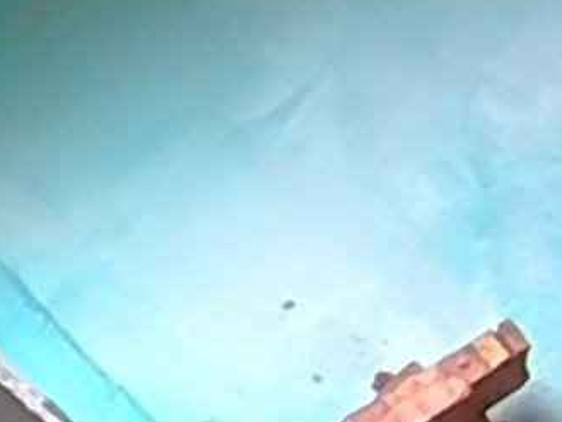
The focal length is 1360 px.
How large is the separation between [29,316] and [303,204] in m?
0.35

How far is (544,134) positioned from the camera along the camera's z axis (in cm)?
172.3

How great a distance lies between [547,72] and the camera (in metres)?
1.79

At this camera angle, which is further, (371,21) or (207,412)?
(371,21)

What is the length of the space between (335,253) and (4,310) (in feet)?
1.28

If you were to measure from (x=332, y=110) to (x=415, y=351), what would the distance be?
336 mm

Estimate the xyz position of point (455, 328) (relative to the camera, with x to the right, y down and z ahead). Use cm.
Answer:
(21.4, 14.5, 166.4)

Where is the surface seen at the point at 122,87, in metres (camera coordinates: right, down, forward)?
(-0.204, -0.160, 1.818)

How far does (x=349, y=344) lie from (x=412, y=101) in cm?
33.9

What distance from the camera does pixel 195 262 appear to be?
5.616 feet

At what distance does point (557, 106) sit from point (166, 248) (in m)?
0.53

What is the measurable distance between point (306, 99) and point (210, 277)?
0.27 meters

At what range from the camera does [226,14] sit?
1.85 m

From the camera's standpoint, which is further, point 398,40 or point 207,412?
point 398,40

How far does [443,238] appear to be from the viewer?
1670mm

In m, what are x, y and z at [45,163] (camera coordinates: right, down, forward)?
(-0.295, -0.060, 1.777)

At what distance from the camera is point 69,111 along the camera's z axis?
1.81m

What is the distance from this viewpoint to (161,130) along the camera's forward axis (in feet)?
5.86

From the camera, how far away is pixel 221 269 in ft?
5.59

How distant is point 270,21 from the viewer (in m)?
1.84
